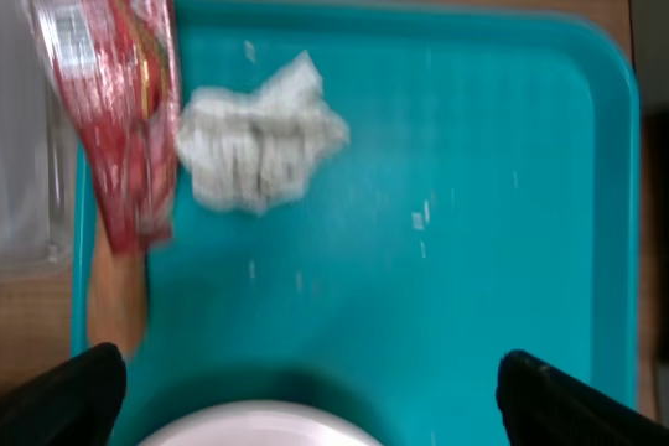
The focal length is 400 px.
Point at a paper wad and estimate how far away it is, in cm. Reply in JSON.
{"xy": [257, 141], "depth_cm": 17.3}
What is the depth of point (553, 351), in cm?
23.3
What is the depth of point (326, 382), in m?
0.223
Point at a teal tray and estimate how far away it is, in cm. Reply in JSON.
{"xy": [475, 186], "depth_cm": 23.1}
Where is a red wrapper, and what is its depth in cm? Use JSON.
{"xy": [119, 118], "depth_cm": 19.2}
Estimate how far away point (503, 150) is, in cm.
23.2
